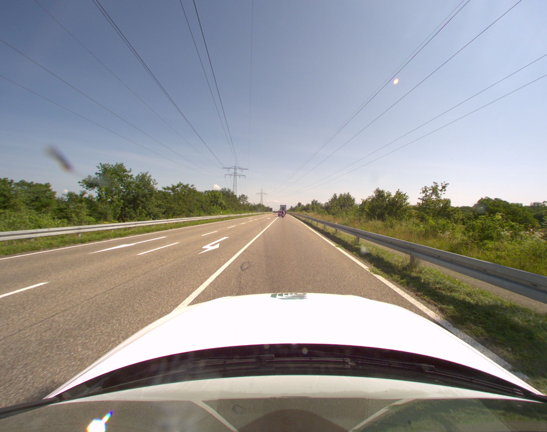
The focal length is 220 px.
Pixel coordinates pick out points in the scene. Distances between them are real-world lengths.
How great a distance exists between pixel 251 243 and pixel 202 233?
5.94 meters

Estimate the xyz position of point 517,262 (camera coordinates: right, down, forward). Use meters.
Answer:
(7.02, 1.32, 6.04)

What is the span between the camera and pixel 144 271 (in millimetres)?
5856

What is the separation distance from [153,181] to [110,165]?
5200 millimetres

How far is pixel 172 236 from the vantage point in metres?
13.4

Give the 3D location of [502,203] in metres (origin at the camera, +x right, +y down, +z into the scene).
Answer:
(51.35, -2.63, 46.91)

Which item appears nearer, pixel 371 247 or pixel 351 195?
pixel 371 247

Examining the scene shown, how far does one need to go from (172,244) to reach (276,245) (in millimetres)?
4710

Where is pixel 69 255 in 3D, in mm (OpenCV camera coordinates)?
(-6900, 1320, 7977)

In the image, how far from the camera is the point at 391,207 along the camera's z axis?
854 inches

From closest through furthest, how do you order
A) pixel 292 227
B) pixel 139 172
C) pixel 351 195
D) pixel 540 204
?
pixel 540 204 → pixel 292 227 → pixel 139 172 → pixel 351 195

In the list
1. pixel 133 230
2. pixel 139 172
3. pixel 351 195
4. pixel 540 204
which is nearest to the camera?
pixel 540 204

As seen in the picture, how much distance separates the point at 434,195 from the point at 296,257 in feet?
52.5

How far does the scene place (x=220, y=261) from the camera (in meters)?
6.75

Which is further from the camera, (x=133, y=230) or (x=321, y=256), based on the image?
(x=133, y=230)

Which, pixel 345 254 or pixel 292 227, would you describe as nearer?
pixel 345 254

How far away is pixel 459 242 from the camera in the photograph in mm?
8389

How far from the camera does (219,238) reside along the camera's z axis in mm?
12557

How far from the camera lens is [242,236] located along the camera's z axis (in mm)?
13042

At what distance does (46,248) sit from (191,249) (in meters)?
5.75

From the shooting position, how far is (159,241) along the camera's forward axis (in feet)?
37.1

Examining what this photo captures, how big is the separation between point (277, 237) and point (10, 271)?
958cm

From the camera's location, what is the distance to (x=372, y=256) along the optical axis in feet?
21.5
